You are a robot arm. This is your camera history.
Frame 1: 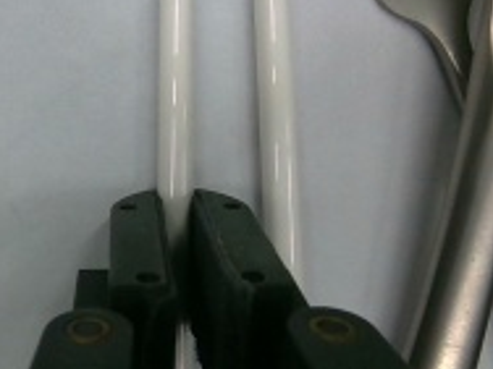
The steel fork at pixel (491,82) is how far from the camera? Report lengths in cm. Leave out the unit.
10.8
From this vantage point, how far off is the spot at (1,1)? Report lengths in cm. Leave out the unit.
9.4
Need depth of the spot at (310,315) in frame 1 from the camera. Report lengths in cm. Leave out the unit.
7.2
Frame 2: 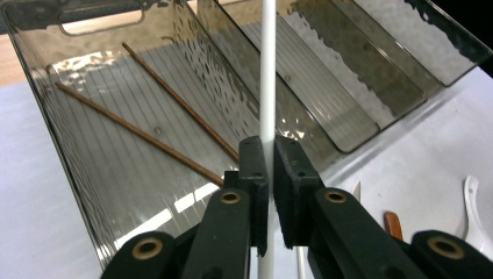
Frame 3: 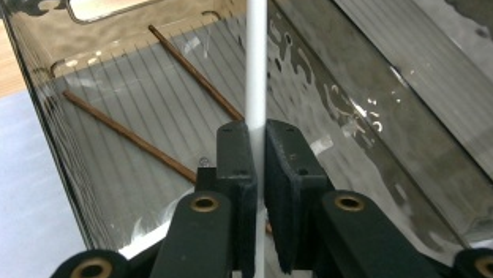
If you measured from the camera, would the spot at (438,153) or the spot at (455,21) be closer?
spot at (438,153)
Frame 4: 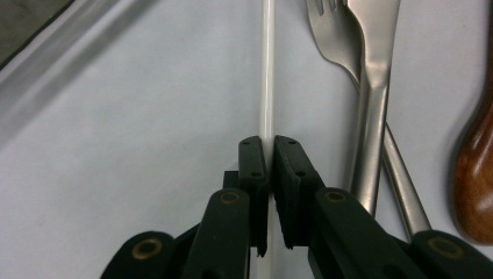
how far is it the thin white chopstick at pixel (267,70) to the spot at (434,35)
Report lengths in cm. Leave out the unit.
8.0
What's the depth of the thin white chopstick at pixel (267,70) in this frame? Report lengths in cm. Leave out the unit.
11.6
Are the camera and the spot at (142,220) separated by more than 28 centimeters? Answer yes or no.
no
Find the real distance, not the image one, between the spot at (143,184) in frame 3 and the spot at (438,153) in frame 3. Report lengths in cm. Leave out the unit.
18.4
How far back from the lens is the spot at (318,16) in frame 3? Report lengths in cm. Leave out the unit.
24.1
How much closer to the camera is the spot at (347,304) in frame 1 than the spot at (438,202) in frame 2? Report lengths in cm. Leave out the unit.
19.5
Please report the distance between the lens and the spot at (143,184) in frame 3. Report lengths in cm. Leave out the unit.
23.0
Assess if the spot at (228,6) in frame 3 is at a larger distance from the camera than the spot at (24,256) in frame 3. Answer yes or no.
yes
